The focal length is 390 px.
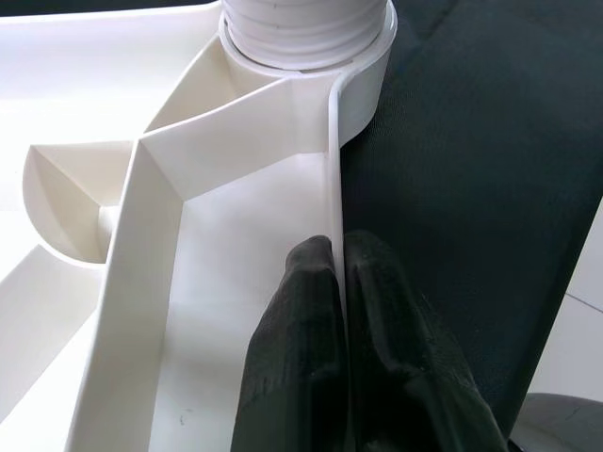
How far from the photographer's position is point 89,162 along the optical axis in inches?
5.25

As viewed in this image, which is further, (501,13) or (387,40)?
(501,13)

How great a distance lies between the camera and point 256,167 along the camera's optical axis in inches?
5.79

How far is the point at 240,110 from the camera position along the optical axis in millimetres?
124

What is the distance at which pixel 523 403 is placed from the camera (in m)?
0.11

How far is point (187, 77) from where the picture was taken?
134mm

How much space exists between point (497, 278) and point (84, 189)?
15.0 centimetres

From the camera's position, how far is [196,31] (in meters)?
0.15

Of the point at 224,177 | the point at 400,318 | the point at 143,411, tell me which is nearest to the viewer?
the point at 400,318

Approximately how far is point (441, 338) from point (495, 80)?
152mm

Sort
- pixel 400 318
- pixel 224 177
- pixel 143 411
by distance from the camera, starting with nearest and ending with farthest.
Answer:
pixel 400 318, pixel 143 411, pixel 224 177

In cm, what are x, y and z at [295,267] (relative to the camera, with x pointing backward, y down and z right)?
(-7.7, 0.8, -0.2)

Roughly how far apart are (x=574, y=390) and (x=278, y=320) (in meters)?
0.10

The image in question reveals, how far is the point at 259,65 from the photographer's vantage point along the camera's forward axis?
0.12m

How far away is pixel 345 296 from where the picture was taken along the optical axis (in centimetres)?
7.5

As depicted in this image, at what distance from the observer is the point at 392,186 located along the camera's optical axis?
0.480ft

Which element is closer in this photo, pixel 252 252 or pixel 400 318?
pixel 400 318

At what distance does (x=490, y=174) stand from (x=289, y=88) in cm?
8.5

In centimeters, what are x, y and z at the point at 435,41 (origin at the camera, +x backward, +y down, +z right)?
(-18.4, -8.9, 6.3)

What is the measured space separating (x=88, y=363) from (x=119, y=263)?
0.03 meters

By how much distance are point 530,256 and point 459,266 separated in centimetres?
2.5

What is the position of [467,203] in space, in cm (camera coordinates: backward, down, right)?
(-14.2, -0.8, 6.1)
